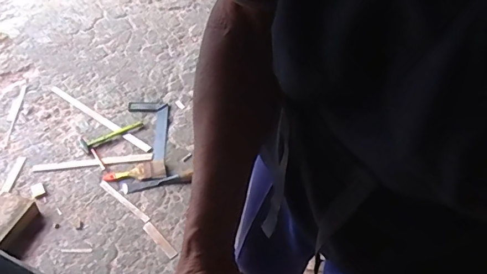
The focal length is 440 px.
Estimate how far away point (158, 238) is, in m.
1.35
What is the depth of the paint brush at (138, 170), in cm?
152.1
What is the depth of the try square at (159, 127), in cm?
167.3
